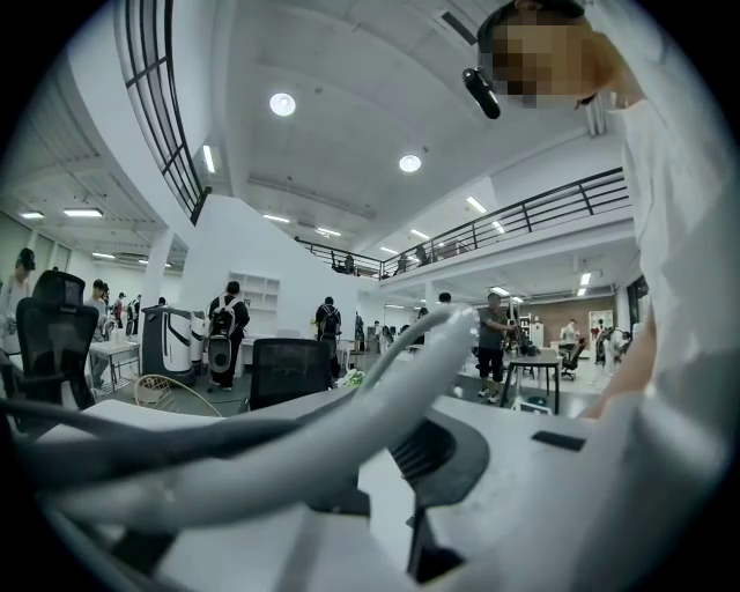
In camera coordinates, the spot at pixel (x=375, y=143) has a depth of 12.9 feet.
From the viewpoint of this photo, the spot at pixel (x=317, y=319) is 12.4 feet away.
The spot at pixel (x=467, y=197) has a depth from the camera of 16.5 feet.
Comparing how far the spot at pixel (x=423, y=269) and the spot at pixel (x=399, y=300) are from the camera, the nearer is the spot at pixel (x=423, y=269).
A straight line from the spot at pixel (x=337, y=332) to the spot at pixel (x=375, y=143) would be 16.6 feet long.
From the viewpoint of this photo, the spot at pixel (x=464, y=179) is 13.0 feet away.
